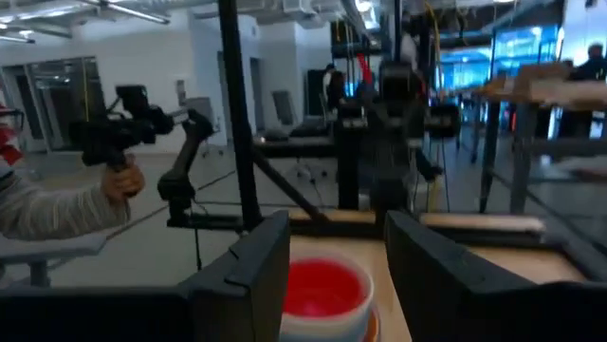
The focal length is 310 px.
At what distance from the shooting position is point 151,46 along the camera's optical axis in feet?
17.118

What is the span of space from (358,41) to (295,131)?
14.993 feet

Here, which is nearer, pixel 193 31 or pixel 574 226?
pixel 574 226

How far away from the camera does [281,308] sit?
0.089 m

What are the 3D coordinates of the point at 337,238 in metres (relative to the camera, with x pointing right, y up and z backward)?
(0.080, -0.167, -0.782)

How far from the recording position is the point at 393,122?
45.0 centimetres

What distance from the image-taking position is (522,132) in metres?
2.121

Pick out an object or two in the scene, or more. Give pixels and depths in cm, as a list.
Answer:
- small red-pink bowl (322, 286): 41.3 cm

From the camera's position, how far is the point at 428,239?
0.264 ft

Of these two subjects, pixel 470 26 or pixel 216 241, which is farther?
pixel 470 26

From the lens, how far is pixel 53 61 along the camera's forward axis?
17.274 ft

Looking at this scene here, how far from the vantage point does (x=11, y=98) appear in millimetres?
5297

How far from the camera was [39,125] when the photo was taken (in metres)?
5.369

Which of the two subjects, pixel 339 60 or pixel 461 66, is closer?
pixel 461 66

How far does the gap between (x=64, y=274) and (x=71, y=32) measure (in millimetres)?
4991

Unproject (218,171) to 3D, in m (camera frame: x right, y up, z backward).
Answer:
(-1.229, 0.020, -4.358)

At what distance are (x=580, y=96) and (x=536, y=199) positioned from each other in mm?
1491

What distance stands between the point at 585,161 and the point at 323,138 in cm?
235.9
